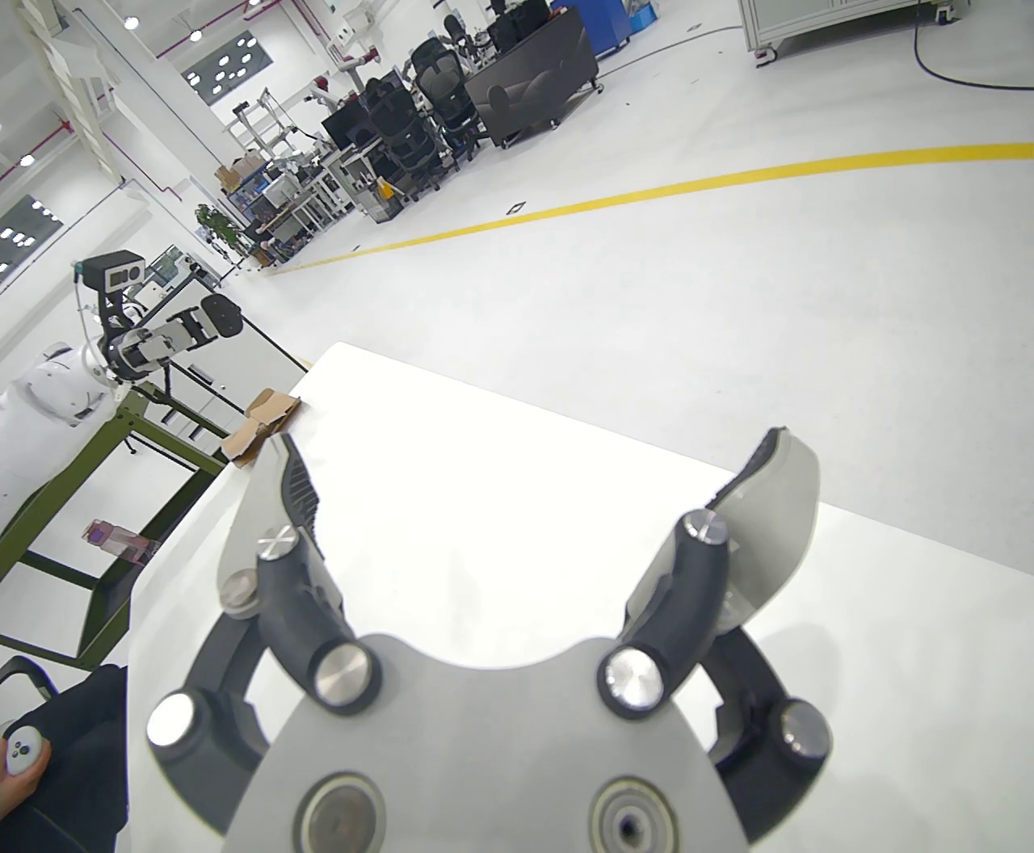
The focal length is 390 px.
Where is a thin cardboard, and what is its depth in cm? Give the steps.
Location: (271, 409)
Endpoints: (230, 458), (285, 394)
Apparent size = sqrt((285 - 230)**2 + (458 - 394)**2) = 84 px
Physical size ~ 14.2 cm
Depth = focal length * physical size / apparent size = 390 * 14.2 / 84 = 65.9 cm
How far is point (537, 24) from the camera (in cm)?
244.5
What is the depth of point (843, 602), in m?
0.173
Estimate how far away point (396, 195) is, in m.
3.367
